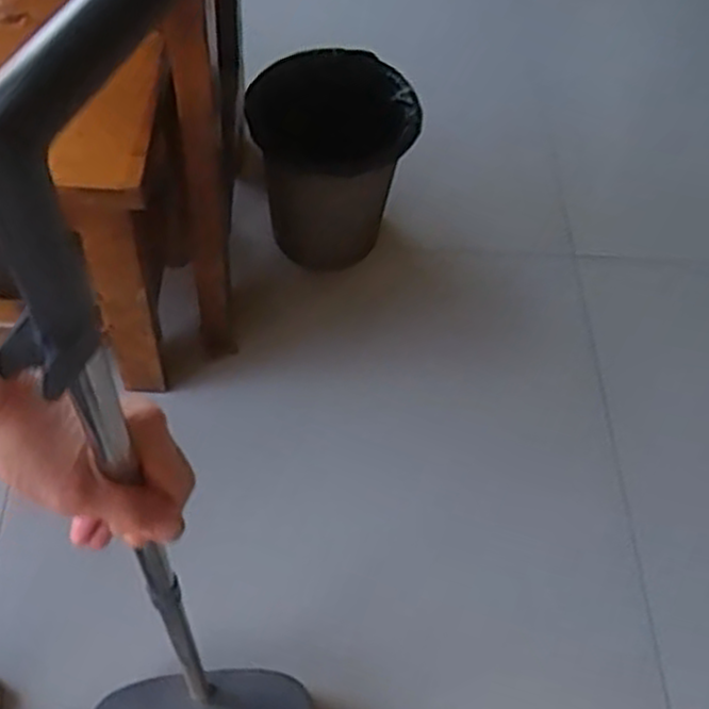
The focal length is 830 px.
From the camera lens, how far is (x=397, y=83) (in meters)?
1.186

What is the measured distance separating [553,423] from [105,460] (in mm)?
701

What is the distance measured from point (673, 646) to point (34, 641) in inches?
54.66

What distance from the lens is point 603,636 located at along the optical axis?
94.1 centimetres

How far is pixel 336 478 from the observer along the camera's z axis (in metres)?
1.029

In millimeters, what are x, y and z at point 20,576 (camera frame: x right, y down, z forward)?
(-650, 432, 1602)

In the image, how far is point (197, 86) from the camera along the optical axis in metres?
0.870

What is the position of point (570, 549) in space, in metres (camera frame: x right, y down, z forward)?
(0.246, 0.223, 0.952)

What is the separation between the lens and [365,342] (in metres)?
1.198

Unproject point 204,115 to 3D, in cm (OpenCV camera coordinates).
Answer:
(-16.4, -26.3, 90.6)

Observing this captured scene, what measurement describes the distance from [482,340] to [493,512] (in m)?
0.275

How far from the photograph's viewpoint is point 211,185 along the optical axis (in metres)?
0.997

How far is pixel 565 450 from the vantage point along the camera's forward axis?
3.201ft

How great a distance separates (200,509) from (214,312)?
12.55 inches

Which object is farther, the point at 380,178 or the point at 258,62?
the point at 258,62

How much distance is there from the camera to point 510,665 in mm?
952

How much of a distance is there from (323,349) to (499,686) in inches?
19.87

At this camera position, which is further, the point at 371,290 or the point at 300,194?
the point at 371,290

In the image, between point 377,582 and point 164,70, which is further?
point 377,582

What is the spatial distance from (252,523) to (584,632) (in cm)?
40.5

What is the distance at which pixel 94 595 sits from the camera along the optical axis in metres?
1.622

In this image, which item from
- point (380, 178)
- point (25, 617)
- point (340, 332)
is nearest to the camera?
point (380, 178)

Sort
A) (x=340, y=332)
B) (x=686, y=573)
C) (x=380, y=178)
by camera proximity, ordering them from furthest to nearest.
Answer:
1. (x=686, y=573)
2. (x=340, y=332)
3. (x=380, y=178)
